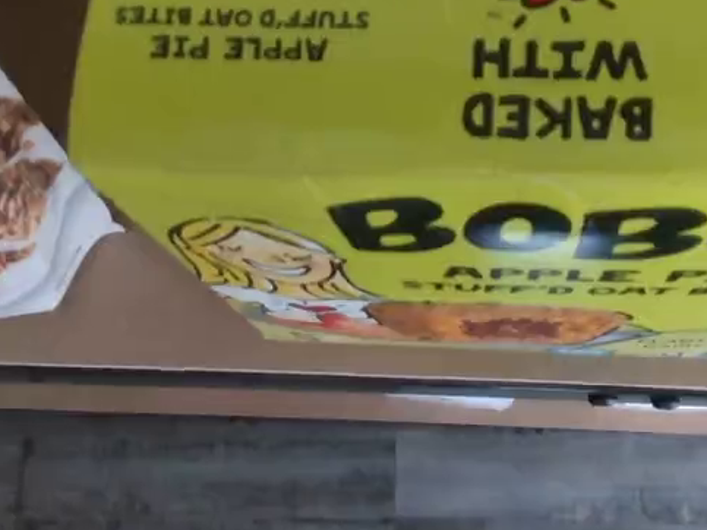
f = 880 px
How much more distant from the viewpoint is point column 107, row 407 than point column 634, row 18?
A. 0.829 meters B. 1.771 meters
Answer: A
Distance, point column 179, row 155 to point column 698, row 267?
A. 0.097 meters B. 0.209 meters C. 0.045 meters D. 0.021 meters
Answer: A
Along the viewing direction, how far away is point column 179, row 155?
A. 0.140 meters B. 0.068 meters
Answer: A
